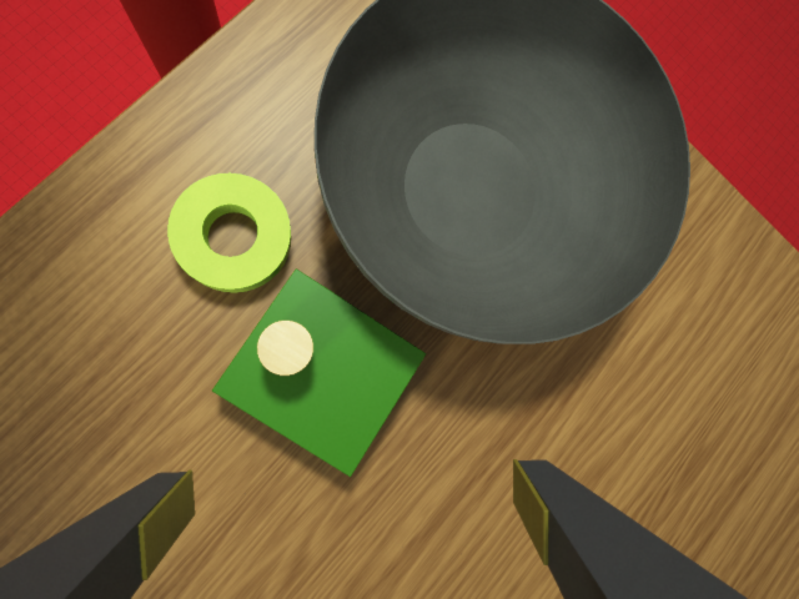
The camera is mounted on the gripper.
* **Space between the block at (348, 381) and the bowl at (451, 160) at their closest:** 2.1 cm
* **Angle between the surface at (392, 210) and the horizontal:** 28°
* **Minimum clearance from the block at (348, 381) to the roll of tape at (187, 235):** 1.0 cm
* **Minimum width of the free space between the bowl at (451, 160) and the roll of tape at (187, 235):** 3.5 cm
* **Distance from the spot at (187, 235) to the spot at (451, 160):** 17.7 cm
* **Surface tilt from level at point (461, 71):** 36°
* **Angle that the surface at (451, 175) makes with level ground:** 0°
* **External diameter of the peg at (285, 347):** 2.8 cm
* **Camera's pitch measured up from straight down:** 11°
